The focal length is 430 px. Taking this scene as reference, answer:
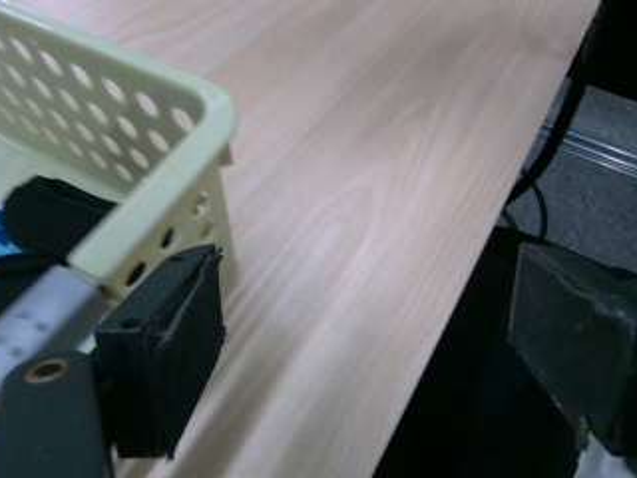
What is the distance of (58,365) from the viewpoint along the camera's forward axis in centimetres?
6.7

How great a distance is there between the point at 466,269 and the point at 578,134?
113.4 centimetres

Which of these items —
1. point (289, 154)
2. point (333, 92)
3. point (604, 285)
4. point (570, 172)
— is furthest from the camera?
point (570, 172)

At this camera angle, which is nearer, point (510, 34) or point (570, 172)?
point (510, 34)

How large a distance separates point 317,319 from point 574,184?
3.428ft

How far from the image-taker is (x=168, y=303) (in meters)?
0.075

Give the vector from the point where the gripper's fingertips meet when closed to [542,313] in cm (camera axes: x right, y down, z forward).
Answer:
(3.1, 0.7, -3.0)

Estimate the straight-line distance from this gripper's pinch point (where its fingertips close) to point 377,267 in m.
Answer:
0.081

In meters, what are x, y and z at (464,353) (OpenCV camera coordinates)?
(0.100, 0.078, 0.291)

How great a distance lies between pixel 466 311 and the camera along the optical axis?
30.0 cm

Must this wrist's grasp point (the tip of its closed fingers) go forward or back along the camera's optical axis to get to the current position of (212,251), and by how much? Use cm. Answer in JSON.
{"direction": "back", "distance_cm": 2.0}

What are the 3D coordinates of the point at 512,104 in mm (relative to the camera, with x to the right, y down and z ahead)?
(119, -82, 259)

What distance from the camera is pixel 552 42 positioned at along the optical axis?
0.299 metres

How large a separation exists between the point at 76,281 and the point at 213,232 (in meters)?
0.071

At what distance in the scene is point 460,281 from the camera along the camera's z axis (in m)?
0.189

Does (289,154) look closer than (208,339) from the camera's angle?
No

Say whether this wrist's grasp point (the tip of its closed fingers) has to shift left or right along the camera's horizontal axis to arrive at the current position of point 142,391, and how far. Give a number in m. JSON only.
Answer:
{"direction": "left", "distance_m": 0.040}

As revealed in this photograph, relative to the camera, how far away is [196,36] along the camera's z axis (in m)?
0.293

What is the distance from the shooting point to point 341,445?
0.152 meters

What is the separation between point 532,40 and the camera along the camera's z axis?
0.300 m

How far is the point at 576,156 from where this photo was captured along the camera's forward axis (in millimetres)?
1062

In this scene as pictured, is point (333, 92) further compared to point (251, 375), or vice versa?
point (333, 92)

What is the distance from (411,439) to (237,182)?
0.205 m

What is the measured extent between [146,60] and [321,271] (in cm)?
10.5

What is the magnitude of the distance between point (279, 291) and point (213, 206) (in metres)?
0.051

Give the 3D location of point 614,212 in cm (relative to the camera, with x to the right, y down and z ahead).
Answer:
(67.9, -6.2, 96.4)

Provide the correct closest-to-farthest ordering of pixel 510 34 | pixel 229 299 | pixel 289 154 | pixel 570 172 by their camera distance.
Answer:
pixel 229 299 → pixel 289 154 → pixel 510 34 → pixel 570 172
